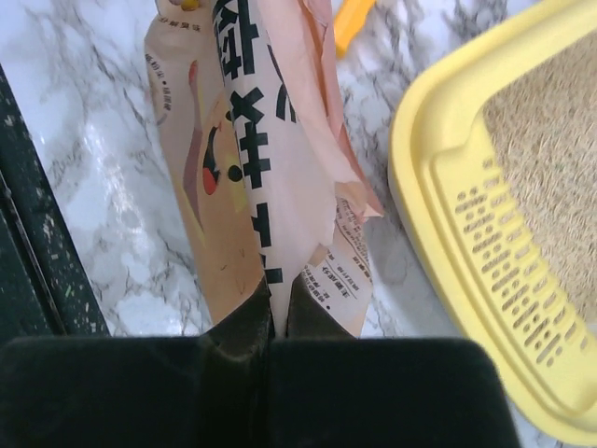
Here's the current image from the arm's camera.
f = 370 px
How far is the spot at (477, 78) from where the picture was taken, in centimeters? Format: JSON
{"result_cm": 21.5}
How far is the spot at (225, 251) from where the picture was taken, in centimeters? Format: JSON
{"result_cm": 17.0}
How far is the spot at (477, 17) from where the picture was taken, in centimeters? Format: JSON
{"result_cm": 33.2}
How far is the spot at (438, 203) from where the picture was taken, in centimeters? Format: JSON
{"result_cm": 22.1}
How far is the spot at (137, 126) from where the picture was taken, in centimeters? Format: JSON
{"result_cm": 28.3}
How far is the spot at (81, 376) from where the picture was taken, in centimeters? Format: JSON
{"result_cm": 3.2}
